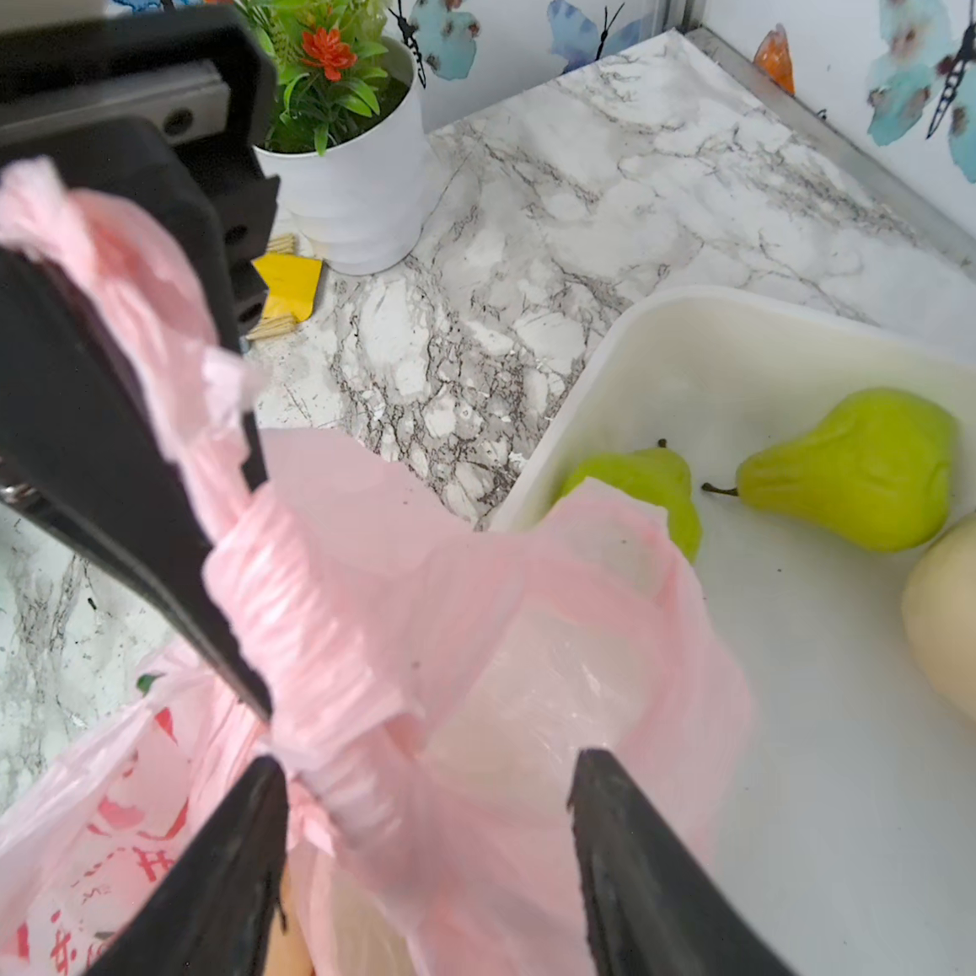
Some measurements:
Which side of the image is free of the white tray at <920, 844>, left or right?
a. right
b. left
b
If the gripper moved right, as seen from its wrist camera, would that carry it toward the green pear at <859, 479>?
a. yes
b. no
a
